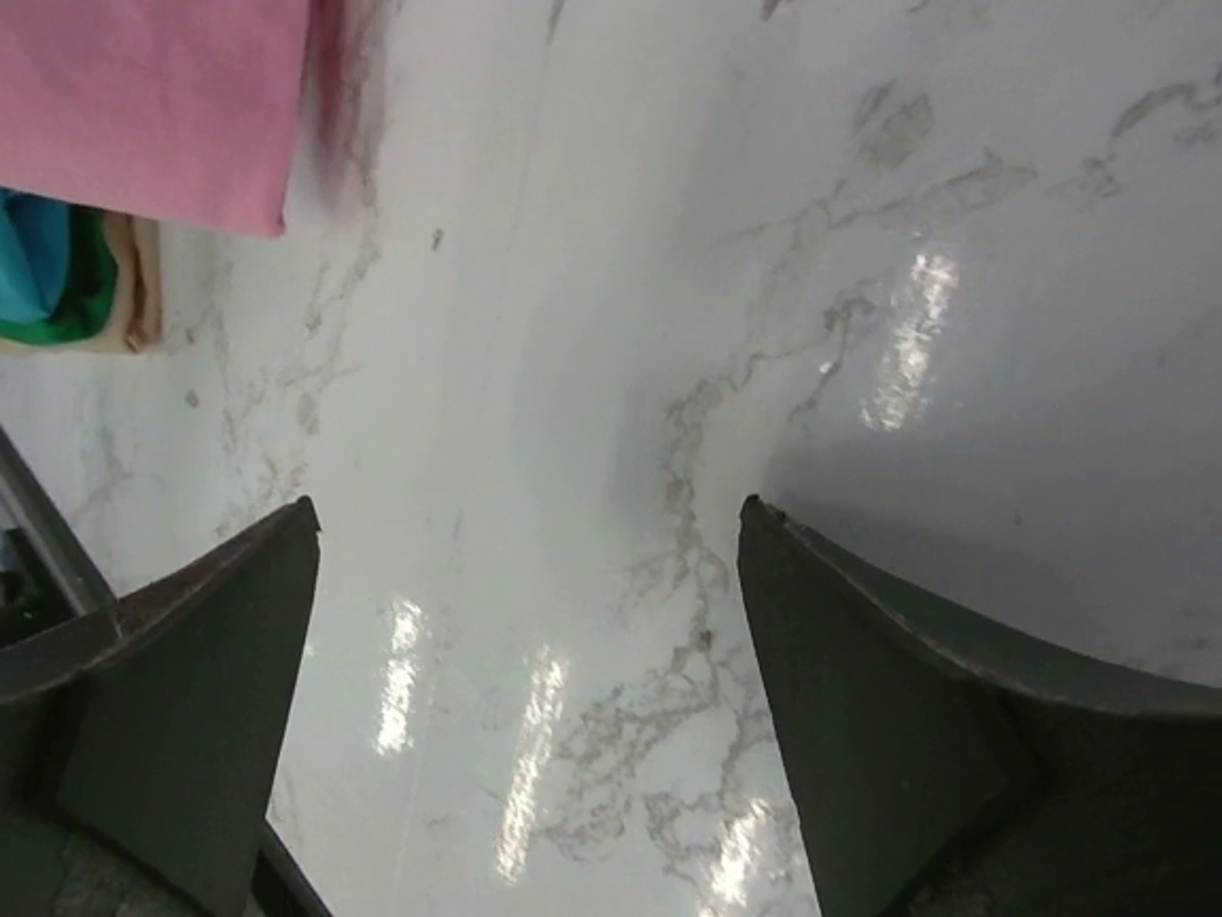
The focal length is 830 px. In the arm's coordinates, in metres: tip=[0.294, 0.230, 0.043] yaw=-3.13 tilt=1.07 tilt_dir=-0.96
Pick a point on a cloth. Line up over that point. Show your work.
Cloth: pixel (102, 52)
Where the gripper would land: (643, 503)
Offset right in the picture ≈ -0.113 m
Offset up in the picture ≈ 0.105 m
Picture right, in the arm's axes = (cos(yaw), sin(yaw)) = (cos(-3.13), sin(-3.13)) = (-1.000, -0.012)
Picture up, in the arm's axes = (-sin(yaw), cos(yaw)) = (0.012, -1.000)
Move = offset right · picture right + offset up · picture up = -0.113 · (-1.000, -0.012) + 0.105 · (0.012, -1.000) = (0.114, -0.104) m
Target = tip + move = (0.294, 0.230) + (0.114, -0.104) = (0.408, 0.126) m
Distance to move = √(0.114² + (-0.104)²) = 0.154 m
Already lined up (within 0.02 m)? 0.154 ≥ 0.02, so no
